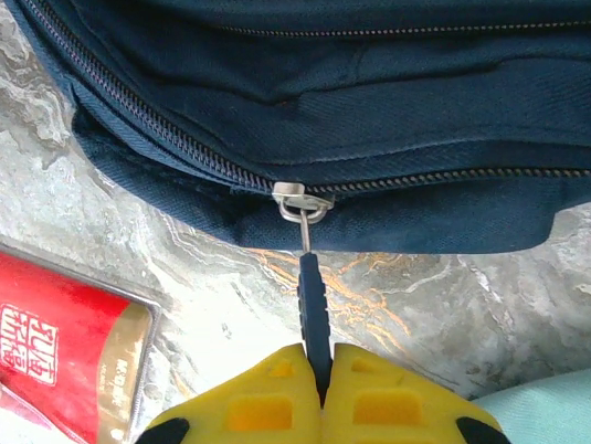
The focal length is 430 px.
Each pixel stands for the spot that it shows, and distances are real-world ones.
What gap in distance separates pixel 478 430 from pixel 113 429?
0.21 metres

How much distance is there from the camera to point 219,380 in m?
0.20

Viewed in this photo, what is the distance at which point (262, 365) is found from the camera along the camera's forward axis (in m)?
0.08

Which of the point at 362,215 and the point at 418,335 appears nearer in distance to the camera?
the point at 362,215

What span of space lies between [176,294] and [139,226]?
0.04 meters

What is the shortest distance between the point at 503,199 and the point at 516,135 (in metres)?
0.02

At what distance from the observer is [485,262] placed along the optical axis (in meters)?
0.16

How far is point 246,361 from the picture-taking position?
19.7 cm

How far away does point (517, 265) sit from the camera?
161 mm

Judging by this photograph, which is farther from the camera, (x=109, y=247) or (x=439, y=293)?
(x=109, y=247)

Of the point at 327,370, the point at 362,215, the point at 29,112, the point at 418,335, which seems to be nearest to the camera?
the point at 327,370

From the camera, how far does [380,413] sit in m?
0.07

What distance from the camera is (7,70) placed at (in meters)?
0.21

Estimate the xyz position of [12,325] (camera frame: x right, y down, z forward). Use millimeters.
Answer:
(-139, 51, 221)

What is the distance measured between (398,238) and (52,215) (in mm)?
172

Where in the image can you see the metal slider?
(302, 202)

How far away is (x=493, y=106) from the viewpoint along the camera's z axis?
4.91 inches

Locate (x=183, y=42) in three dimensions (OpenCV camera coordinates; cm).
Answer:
(-3.9, -6.3, 15.0)
